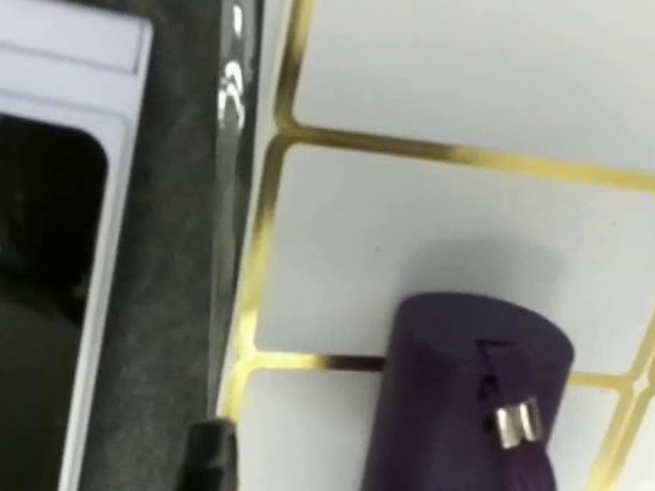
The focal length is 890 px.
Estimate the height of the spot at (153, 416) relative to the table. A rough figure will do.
Its height is 0cm.
